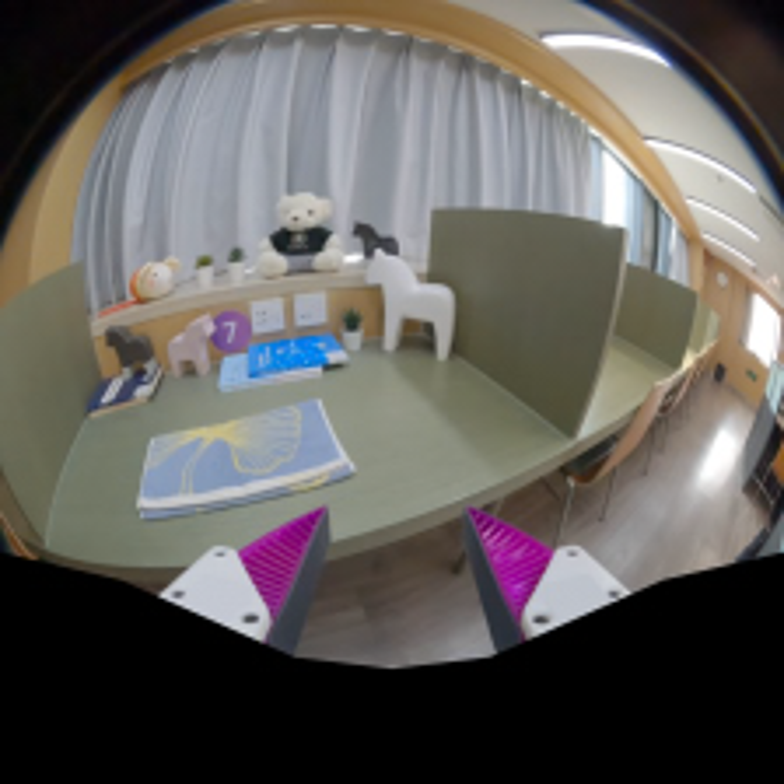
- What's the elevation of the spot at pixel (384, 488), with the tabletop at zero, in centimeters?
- 0.0 centimetres.
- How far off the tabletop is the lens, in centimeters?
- 33.2 centimetres.
